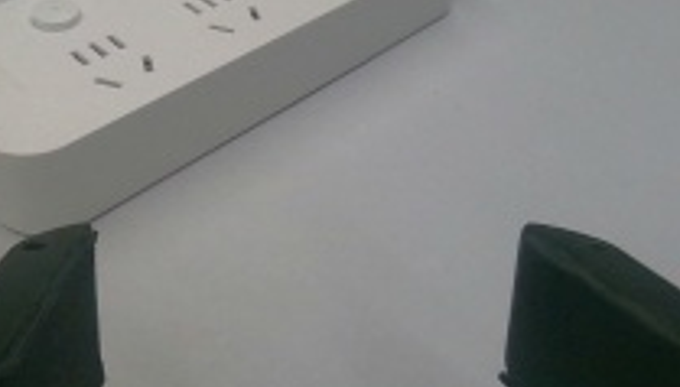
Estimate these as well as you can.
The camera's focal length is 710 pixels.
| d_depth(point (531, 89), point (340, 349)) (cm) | 9.3 |
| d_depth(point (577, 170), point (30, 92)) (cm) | 6.4 |
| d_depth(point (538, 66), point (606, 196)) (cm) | 4.6 |
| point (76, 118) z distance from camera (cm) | 17.6 |
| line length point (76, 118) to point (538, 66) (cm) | 18.1 |
